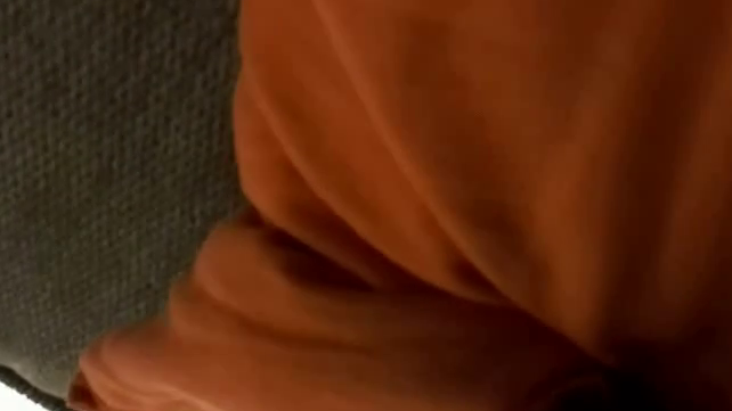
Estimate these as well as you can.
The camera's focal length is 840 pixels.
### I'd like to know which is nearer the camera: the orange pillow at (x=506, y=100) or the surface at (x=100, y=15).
The orange pillow at (x=506, y=100).

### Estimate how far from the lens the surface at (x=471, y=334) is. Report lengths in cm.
Roughly 15.2 cm.

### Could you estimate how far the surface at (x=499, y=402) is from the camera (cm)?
Roughly 14.9 cm.

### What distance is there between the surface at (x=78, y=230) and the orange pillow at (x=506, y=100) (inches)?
Roughly 5.9 in.

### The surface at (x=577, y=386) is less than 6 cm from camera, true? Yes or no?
No.

